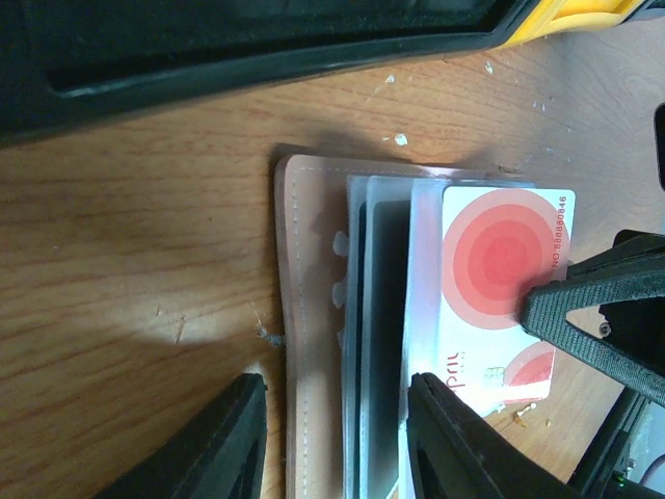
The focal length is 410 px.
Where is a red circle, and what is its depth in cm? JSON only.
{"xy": [500, 239], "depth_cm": 13.9}
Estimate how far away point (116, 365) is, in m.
0.076
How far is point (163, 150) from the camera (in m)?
0.078
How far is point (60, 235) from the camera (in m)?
0.067
